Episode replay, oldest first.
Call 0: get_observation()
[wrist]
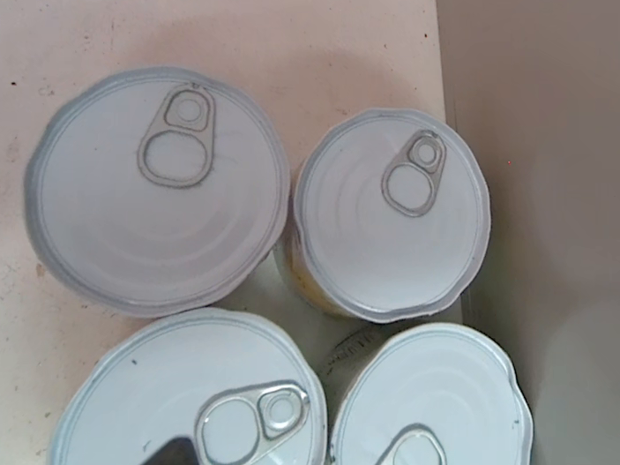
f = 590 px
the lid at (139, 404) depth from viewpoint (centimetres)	20.3
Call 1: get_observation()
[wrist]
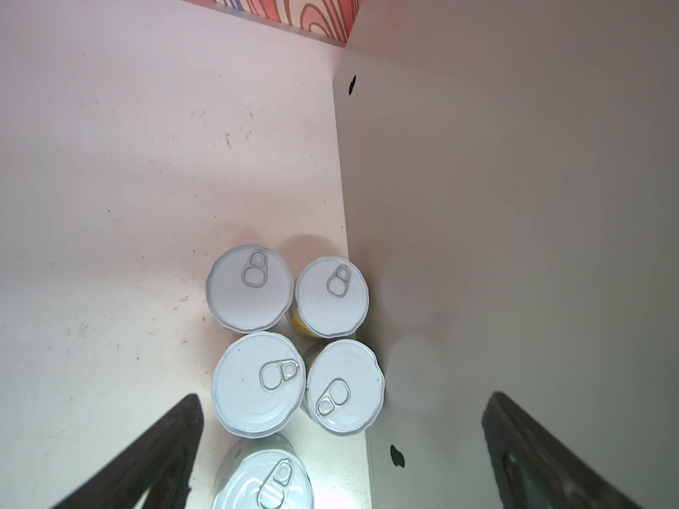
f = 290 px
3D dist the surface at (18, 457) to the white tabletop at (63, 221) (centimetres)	18.4
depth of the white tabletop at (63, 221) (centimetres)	27.5
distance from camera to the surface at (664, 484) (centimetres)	9.9
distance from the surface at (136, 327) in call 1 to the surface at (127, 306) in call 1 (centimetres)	2.1
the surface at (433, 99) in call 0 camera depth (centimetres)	29.5
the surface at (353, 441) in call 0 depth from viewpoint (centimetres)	21.0
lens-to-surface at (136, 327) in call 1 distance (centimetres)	26.9
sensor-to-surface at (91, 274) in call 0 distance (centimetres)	20.5
